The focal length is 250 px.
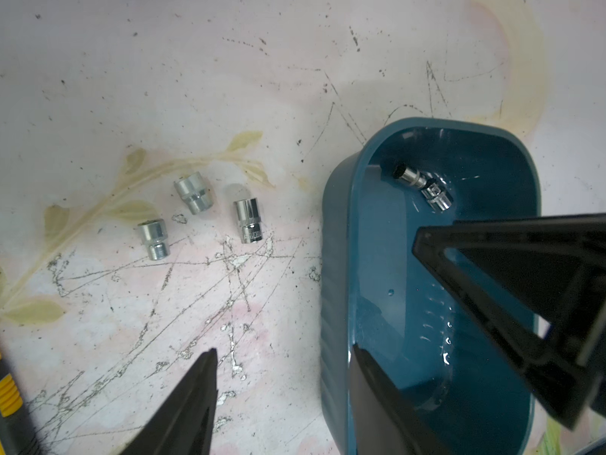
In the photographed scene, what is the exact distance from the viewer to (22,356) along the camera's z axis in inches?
5.65

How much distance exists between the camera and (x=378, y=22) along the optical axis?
0.732 feet

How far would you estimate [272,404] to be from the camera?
0.20 m

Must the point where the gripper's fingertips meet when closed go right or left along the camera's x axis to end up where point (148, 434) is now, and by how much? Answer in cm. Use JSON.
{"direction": "left", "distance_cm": 3.0}

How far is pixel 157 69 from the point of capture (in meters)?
0.16

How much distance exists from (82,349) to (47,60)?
0.17m

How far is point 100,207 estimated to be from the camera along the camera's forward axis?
0.506 feet

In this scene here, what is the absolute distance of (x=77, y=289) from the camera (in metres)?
0.15

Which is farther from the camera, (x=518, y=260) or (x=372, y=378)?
(x=518, y=260)

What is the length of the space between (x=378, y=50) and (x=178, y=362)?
284 mm

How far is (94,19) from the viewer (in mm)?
147

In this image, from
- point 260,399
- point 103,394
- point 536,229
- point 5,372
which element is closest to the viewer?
point 536,229

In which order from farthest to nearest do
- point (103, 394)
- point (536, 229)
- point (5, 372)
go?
point (103, 394) → point (5, 372) → point (536, 229)

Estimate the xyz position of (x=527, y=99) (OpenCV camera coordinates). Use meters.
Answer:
(0.248, -0.134, 0.300)

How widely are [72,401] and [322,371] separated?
17.2 cm

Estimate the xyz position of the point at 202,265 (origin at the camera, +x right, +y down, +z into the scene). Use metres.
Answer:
(-0.073, 0.026, 0.180)

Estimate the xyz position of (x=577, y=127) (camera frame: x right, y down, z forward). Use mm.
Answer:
(334, -115, 336)

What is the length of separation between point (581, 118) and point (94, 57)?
0.51m

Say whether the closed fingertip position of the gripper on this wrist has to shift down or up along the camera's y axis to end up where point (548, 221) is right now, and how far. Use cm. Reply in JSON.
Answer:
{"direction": "up", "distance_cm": 5.0}

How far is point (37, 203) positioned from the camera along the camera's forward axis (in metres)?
0.14

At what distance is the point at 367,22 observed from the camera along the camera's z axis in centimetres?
21.9

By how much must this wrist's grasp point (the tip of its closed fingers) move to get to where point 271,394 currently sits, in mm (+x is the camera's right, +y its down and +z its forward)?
(-19, 76, 108)

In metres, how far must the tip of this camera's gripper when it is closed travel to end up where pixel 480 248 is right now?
0.10

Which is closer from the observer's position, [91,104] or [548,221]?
[548,221]

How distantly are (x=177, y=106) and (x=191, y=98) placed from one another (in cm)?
1.2

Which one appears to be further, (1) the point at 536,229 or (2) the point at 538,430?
(2) the point at 538,430

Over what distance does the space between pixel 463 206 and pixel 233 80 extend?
0.23 metres
